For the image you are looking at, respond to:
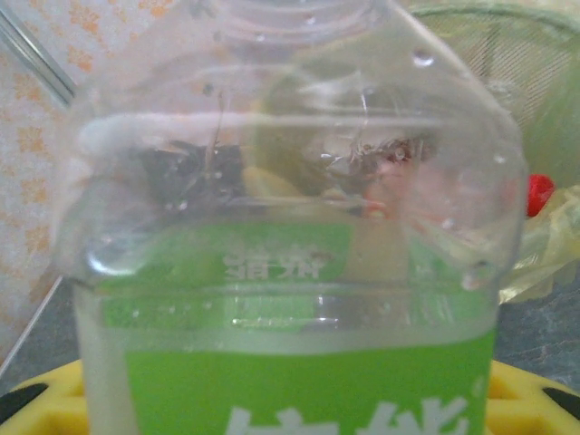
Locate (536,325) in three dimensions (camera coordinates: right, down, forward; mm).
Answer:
(273, 125, 394)

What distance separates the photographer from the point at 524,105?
314 mm

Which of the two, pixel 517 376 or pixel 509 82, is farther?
pixel 509 82

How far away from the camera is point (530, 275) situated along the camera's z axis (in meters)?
0.18

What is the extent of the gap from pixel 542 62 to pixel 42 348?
745mm

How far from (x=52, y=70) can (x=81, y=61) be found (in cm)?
6.4

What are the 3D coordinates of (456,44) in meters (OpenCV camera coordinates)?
(0.151, -0.158, 0.327)

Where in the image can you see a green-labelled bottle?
(291,272)

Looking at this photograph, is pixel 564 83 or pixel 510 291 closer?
pixel 510 291

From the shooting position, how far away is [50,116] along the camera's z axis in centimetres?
68.8

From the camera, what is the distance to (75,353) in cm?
53.7

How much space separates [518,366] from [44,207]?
811 mm

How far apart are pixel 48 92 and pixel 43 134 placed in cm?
8.2

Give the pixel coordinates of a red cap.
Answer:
(540, 191)

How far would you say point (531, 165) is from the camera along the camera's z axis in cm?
31.9

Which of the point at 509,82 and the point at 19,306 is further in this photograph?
the point at 19,306

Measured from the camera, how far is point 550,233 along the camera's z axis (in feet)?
0.54

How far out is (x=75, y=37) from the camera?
60.9cm

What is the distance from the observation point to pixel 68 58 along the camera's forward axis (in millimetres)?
652
